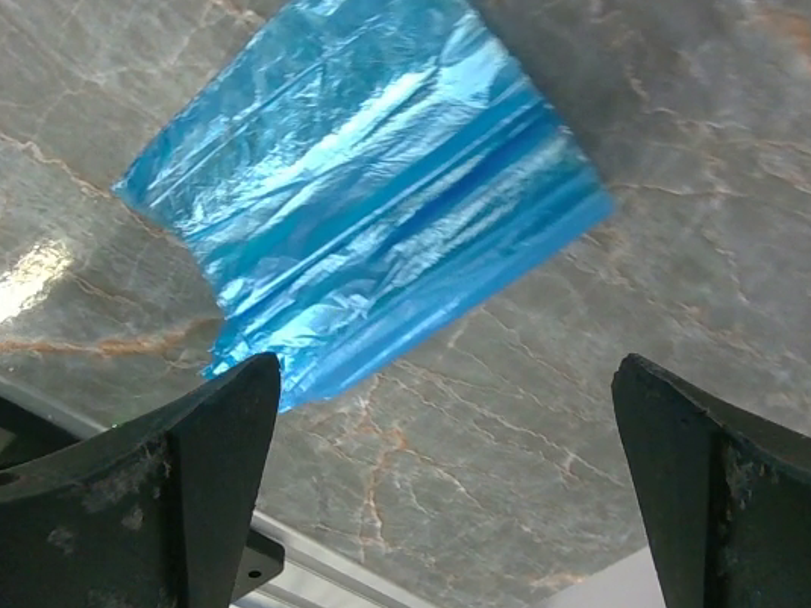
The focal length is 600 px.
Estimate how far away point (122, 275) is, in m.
0.19
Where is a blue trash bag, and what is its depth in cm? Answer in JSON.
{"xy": [372, 172], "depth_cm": 16.9}
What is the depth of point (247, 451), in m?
0.13
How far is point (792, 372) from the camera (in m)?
0.28
